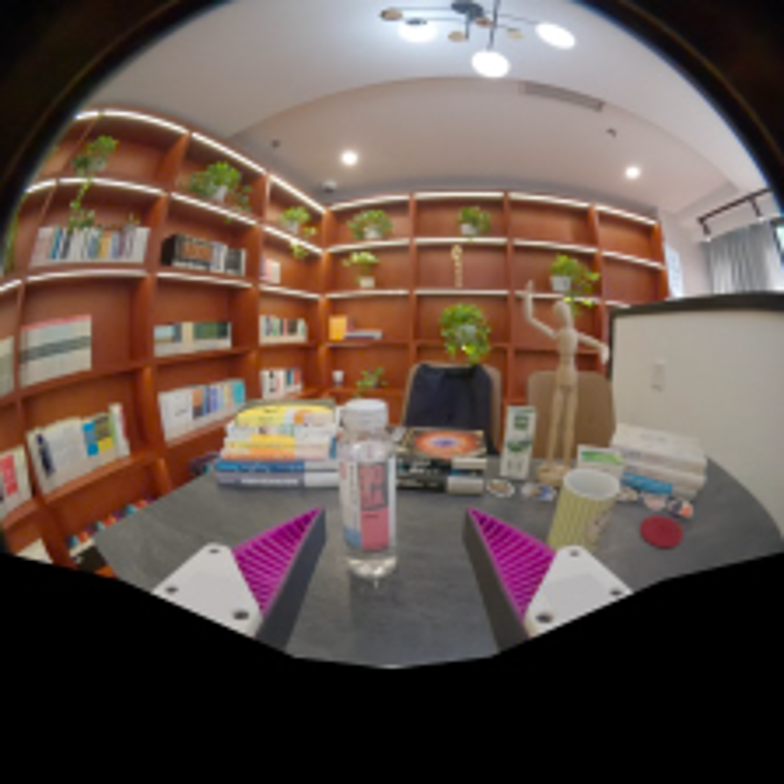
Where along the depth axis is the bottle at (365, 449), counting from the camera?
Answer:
25.6 cm
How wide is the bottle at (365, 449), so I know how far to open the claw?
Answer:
4.8 cm
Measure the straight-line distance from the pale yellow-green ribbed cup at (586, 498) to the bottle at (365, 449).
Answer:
24.1 cm
